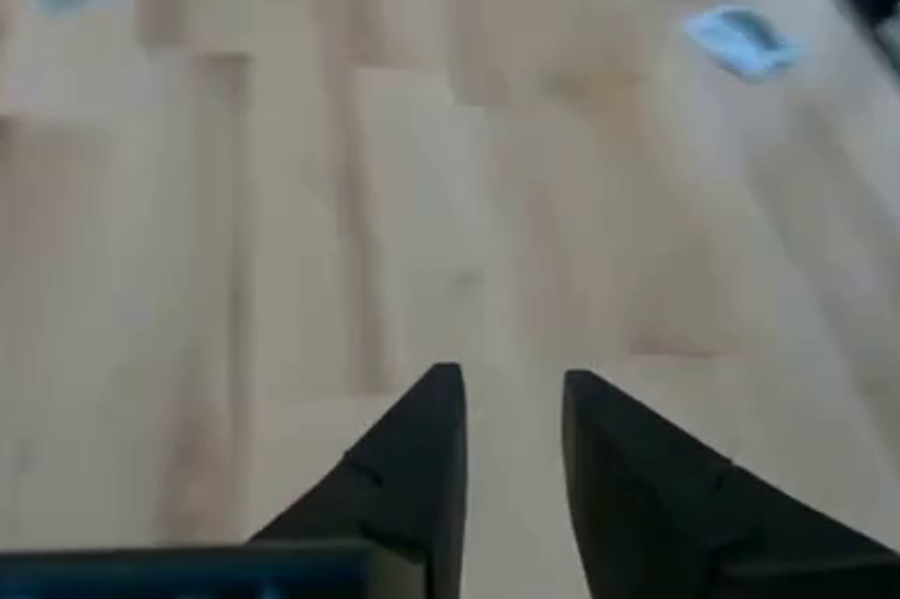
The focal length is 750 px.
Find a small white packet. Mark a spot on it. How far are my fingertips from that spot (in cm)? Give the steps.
Where the fingertips would meet: at (522, 399), depth: about 11.0 cm
Small white packet: at (735, 33), depth: about 41.0 cm
Ahead = object depth - fingertip depth = 41.0 - 11.0 = 30.0 cm
Right of the fingertips: about 14.6 cm
Down from the fingertips: about -14.9 cm
Straight-line distance = sqrt(ahead^2 + right^2 + down^2) = sqrt(30.0^2 + 14.6^2 + (-14.9)^2) = 36.5 cm
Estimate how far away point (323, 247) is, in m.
0.26
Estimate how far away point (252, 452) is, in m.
0.21
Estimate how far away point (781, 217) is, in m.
0.33
